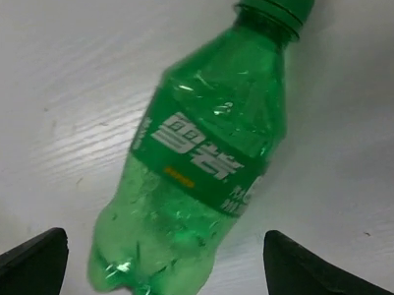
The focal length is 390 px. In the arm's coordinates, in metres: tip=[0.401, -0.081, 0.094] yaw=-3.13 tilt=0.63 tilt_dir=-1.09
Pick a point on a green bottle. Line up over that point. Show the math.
Green bottle: at (204, 182)
Spot straight below the gripper: (177, 222)
Error right in the image ≈ 0.011 m
Error up in the image ≈ 0.019 m
Image right, in the arm's axes = (cos(yaw), sin(yaw)) = (cos(-3.13), sin(-3.13)) = (-1.000, -0.012)
Image up, in the arm's axes = (-sin(yaw), cos(yaw)) = (0.012, -1.000)
Move = error right * image right + error up * image up = 0.011 * (-1.000, -0.012) + 0.019 * (0.012, -1.000) = (-0.011, -0.019) m
Target = tip + move = (0.401, -0.081) + (-0.011, -0.019) = (0.390, -0.100) m
Length of the move = sqrt((-0.011)^2 + (-0.019)^2) = 0.022 m
Lined up before moving (within 0.02 m)? 0.022 >= 0.02, so no
